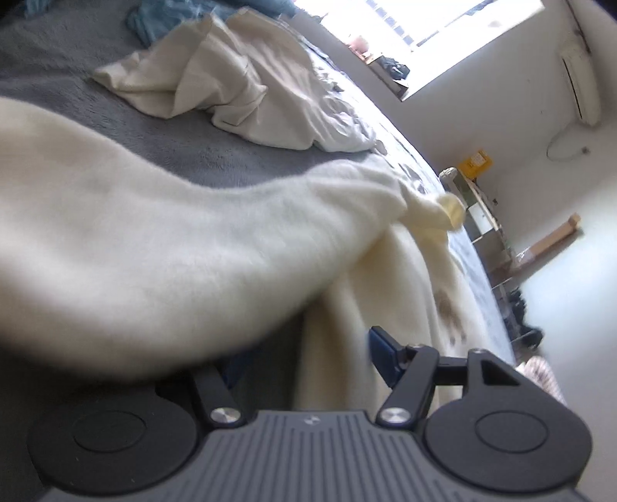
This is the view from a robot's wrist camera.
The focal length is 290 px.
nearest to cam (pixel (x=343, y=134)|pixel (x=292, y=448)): pixel (x=292, y=448)
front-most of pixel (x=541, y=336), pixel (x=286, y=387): pixel (x=286, y=387)
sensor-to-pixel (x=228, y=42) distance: 25.2 centimeters
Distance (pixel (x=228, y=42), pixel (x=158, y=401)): 35.7 centimeters
